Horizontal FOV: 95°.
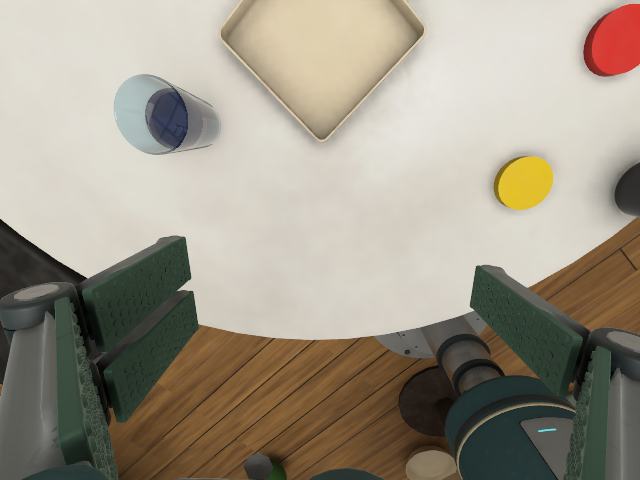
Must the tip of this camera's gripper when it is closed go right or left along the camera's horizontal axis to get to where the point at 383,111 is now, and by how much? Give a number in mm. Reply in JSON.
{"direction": "right", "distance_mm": 75}

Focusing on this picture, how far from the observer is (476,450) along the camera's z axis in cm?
59.0

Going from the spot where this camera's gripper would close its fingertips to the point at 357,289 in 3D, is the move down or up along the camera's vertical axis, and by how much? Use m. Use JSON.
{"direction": "down", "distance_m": 0.050}

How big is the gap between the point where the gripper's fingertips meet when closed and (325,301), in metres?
0.30

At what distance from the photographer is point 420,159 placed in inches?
15.53

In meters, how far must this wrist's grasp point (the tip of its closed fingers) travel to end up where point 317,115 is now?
0.28

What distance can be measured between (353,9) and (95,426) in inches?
16.70

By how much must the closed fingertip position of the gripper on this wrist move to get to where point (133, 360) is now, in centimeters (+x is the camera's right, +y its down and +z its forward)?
(-8.5, 2.4, -5.0)

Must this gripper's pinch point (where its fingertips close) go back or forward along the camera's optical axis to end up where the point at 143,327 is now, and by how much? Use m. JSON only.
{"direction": "back", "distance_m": 0.035}

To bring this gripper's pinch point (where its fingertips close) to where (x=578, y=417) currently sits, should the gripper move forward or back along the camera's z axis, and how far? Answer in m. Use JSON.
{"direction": "back", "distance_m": 0.088}

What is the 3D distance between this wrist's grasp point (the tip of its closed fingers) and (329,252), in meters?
0.27

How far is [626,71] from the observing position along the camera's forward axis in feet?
1.14

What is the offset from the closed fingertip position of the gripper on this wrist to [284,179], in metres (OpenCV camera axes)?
(-0.055, -0.110, 0.234)

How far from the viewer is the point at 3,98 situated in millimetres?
385

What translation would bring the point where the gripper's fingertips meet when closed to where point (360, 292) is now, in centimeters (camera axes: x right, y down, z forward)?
(5.7, 5.5, 28.4)

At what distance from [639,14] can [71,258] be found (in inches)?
31.52

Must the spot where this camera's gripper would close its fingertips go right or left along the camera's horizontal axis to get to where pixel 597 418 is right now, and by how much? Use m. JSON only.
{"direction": "right", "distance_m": 0.062}

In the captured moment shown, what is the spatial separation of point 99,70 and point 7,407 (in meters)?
0.45

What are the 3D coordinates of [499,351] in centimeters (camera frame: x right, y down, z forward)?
(83.4, 51.8, 136.8)

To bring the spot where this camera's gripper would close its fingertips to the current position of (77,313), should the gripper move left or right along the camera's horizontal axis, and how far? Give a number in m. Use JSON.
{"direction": "left", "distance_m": 0.092}
